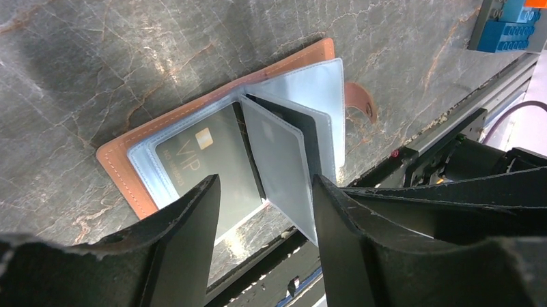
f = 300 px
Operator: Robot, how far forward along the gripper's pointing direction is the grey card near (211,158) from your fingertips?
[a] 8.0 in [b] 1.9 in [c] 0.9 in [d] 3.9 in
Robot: [c] 0.9 in
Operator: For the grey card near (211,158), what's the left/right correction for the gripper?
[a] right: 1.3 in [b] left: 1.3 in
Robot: [b] left: 1.3 in
